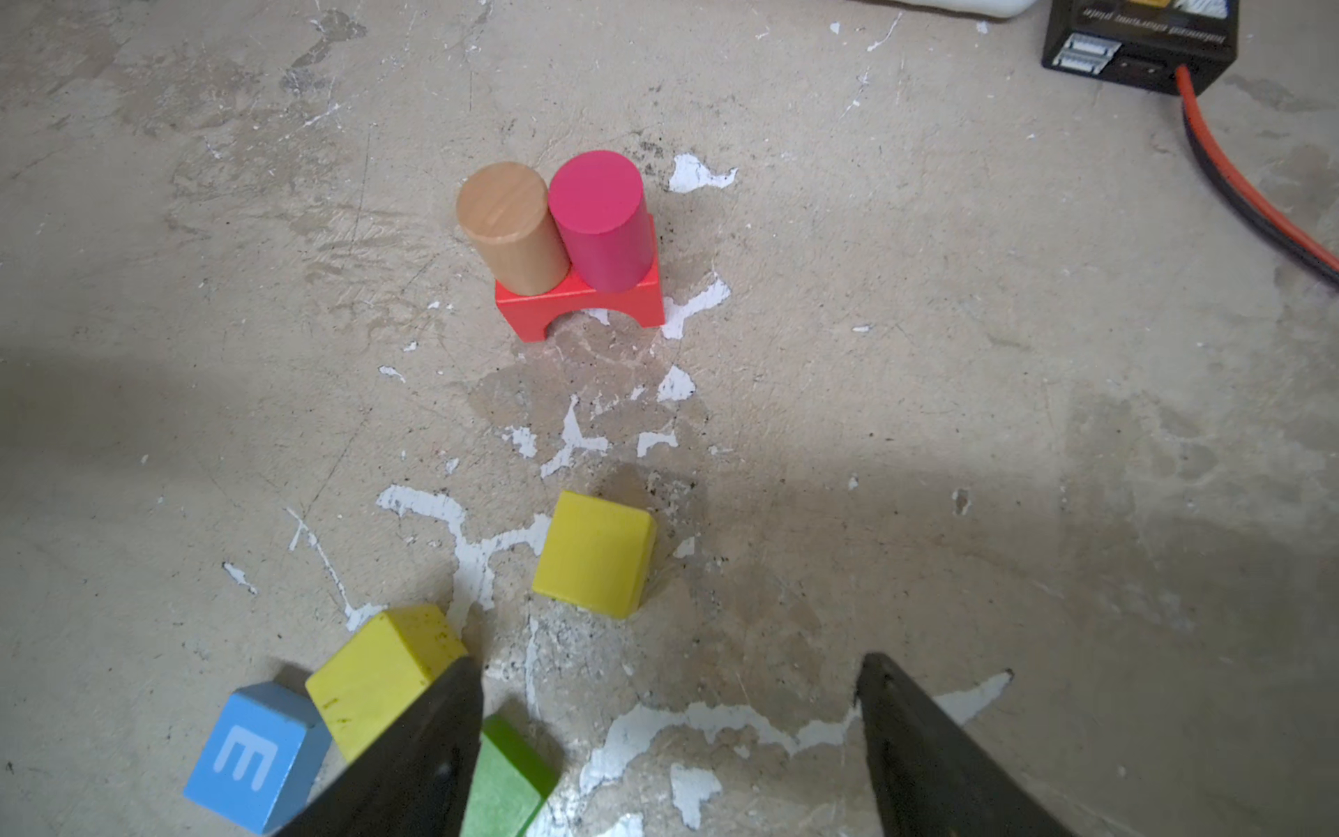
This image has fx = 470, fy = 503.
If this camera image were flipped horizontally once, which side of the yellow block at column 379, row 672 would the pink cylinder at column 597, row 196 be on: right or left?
Left.
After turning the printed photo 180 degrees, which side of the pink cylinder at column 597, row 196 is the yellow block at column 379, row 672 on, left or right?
Right.
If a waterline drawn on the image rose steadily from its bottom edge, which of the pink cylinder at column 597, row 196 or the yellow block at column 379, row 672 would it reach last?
The pink cylinder.
